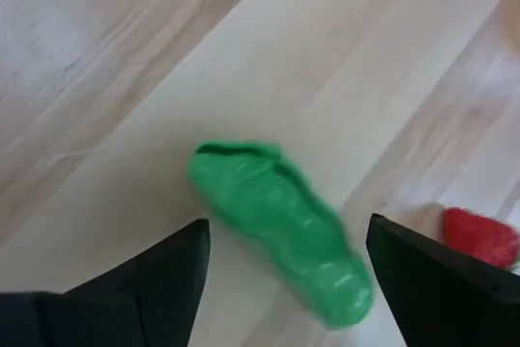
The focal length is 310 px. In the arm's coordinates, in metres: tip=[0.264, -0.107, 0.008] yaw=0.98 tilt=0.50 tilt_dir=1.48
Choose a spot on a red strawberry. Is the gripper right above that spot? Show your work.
Red strawberry: pixel (481, 238)
Going straight down, the gripper lands at: (265, 220)
Error right in the image ≈ 0.102 m
Error up in the image ≈ -0.015 m
Image right, in the arm's axes = (cos(yaw), sin(yaw)) = (cos(0.98), sin(0.98)) = (0.557, 0.830)
Image up, in the arm's axes = (-sin(yaw), cos(yaw)) = (-0.830, 0.557)
Move = error right × image right + error up × image up = 0.102 × (0.557, 0.830) + (-0.015) × (-0.830, 0.557) = (0.069, 0.076) m
Target = tip + move = (0.264, -0.107) + (0.069, 0.076) = (0.333, -0.031) m
Distance to move = √(0.069² + 0.076²) = 0.103 m
Lined up (within 0.02 m)? 0.103 ≥ 0.02, so no
